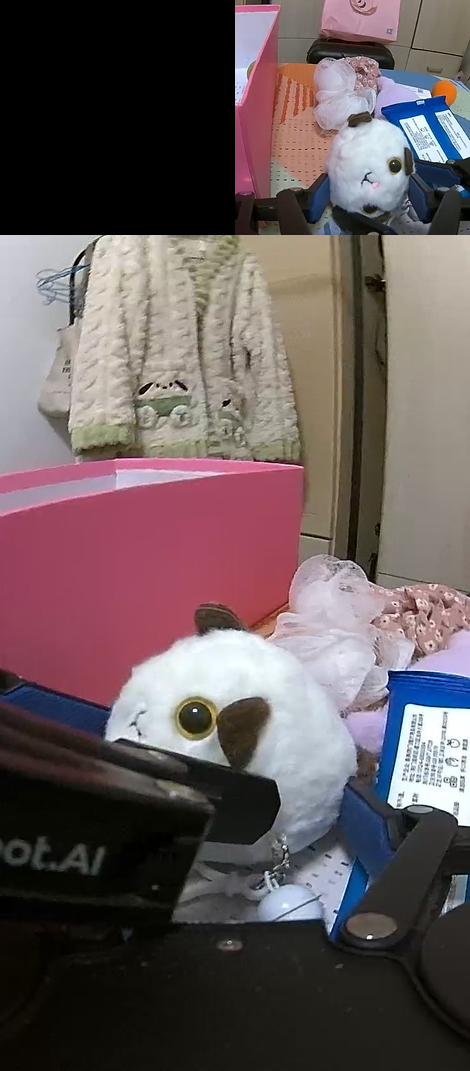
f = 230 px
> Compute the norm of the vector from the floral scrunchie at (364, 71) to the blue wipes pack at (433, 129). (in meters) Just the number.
0.118
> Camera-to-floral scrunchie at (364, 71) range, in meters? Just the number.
0.289
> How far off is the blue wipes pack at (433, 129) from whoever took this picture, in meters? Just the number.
0.224
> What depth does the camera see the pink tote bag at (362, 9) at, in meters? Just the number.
0.858
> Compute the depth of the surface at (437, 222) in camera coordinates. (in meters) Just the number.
0.069
